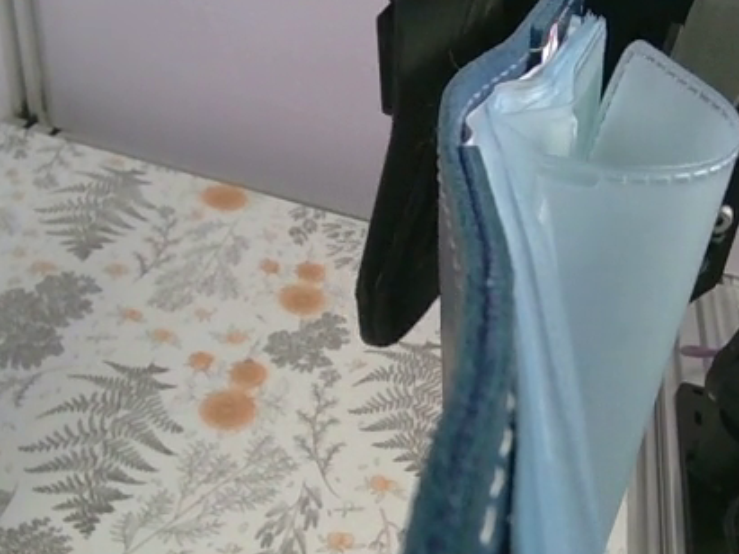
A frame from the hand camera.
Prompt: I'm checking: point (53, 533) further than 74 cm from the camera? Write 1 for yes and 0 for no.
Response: 0

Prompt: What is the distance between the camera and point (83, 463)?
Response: 55.5 cm

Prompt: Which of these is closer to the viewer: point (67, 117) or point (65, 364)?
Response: point (65, 364)

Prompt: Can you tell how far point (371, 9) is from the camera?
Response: 78.6 cm

